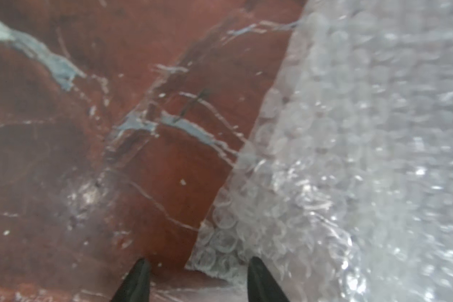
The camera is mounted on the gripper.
Tell me how the hand must move, in its own frame, to be at the bubble wrap seen at 382,193. Reply in plain English.
0.074 m to the right, 0.023 m up and 0.013 m forward in the gripper frame.
